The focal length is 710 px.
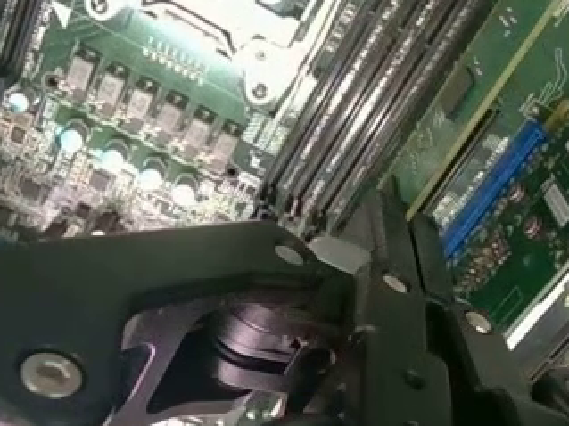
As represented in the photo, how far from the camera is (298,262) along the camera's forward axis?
119 millimetres

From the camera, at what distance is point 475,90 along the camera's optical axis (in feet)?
0.767

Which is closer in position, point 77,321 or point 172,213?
point 77,321

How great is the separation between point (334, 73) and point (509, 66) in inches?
2.22

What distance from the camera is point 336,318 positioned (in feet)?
0.395

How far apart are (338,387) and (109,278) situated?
0.034 m

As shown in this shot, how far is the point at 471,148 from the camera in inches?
9.52

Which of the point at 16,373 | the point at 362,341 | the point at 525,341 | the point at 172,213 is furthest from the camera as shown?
the point at 172,213

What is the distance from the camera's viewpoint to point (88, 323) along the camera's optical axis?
0.273ft

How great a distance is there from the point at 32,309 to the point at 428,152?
0.184 metres

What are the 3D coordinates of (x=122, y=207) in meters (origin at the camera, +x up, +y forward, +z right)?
(0.002, 0.268, -0.059)

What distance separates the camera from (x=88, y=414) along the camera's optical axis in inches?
2.82

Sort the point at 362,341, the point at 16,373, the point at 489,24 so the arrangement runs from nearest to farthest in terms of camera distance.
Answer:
the point at 16,373 < the point at 362,341 < the point at 489,24

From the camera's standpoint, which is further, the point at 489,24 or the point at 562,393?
the point at 489,24

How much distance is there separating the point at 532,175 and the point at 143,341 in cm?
16.1

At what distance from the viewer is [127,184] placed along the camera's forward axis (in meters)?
0.263

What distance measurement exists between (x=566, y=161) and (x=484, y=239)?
40 millimetres

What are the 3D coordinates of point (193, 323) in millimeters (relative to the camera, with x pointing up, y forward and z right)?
(-16, 103, -13)

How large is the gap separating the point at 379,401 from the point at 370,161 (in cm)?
16.8

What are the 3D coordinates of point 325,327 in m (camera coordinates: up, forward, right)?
(-0.019, 0.117, 0.007)

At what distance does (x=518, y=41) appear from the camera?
0.740 feet

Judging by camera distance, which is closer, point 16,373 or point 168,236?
point 16,373

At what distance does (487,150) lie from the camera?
244 millimetres
